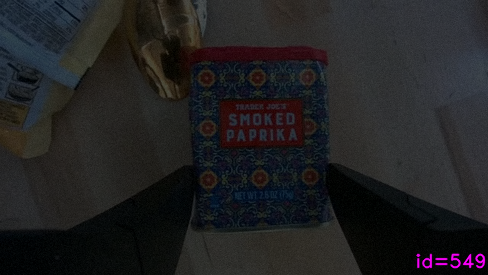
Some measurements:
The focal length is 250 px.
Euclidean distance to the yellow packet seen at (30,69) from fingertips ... 5 inches
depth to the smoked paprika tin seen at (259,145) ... 4 inches
